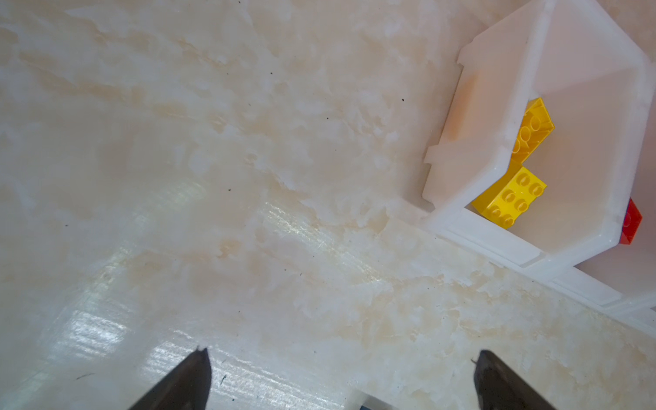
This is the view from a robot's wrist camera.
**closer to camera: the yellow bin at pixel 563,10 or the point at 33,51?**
the point at 33,51

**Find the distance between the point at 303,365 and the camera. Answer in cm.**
21.8cm

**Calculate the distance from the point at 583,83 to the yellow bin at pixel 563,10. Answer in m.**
0.078m

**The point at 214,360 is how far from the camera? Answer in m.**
0.199m

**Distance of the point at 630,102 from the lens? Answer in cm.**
20.9cm

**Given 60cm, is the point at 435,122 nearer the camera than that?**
yes

